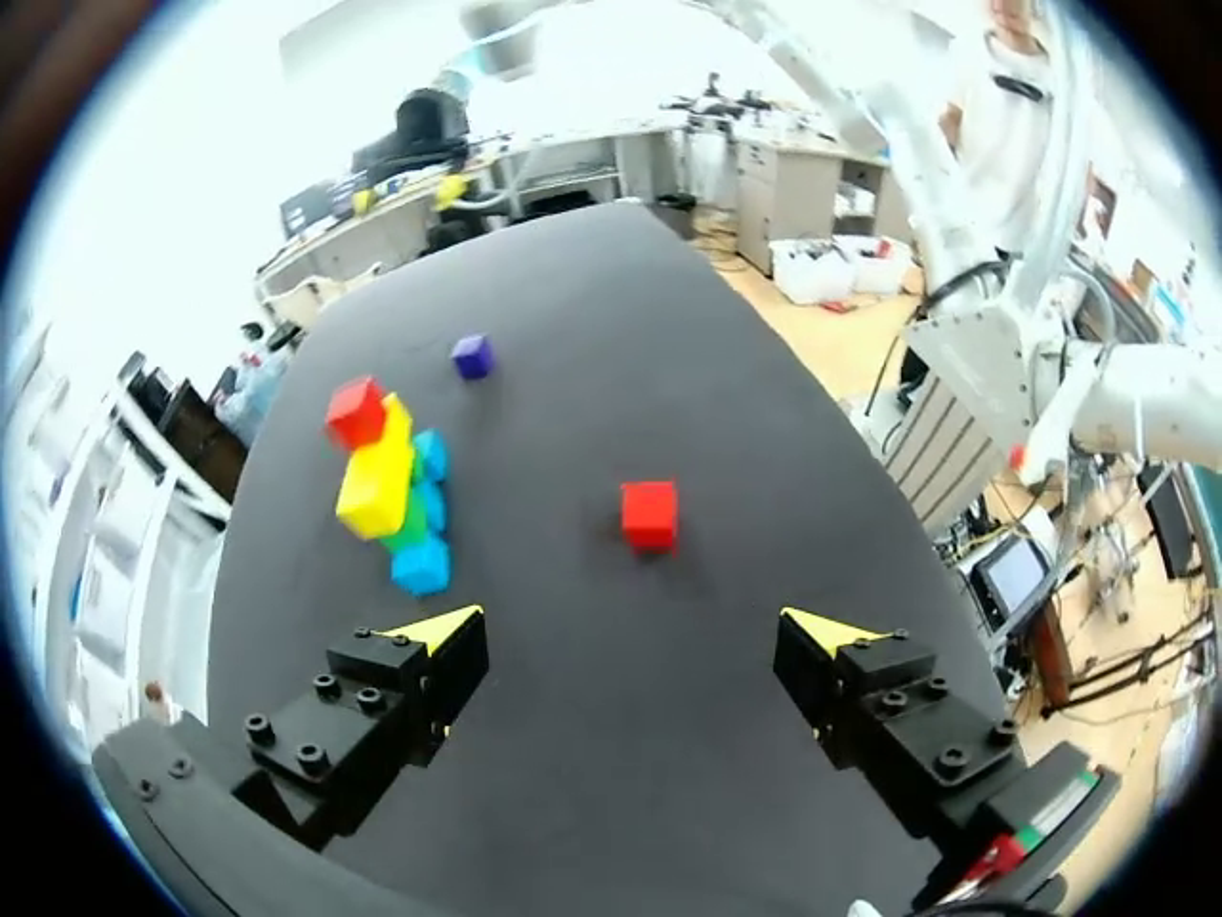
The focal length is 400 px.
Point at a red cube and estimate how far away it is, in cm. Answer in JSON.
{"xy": [652, 501], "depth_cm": 24.4}
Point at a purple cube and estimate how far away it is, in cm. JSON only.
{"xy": [472, 352], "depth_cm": 36.0}
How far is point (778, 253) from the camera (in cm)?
167.3
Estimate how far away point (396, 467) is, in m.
0.223
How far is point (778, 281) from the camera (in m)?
1.772
